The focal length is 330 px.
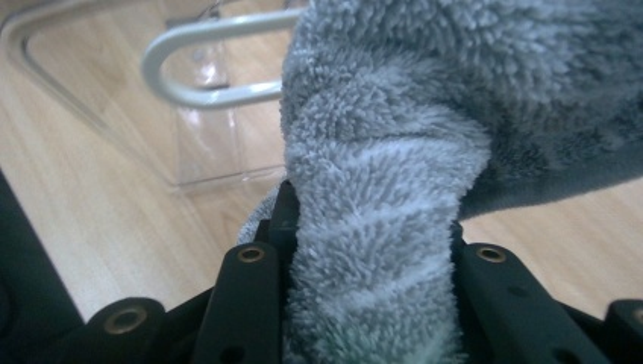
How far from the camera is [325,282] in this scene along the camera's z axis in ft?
0.23

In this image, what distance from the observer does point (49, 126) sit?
0.783 ft

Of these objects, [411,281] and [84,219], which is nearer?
[411,281]

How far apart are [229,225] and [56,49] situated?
212 millimetres

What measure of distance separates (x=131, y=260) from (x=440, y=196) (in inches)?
7.95

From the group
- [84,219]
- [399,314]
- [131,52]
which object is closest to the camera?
[399,314]

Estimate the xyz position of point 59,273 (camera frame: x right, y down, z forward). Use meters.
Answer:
(-0.161, 0.057, 0.202)

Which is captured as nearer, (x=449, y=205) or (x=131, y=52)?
(x=449, y=205)

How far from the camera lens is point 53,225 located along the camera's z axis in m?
0.21

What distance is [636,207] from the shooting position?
22.1 cm

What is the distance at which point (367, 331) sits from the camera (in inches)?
2.56

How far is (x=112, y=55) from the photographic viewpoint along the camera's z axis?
0.26 metres

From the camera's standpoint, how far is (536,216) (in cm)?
21.8

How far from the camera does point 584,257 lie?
20.8cm

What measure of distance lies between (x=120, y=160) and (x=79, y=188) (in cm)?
3.2

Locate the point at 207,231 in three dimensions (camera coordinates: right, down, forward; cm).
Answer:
(-7.3, 3.2, 21.2)
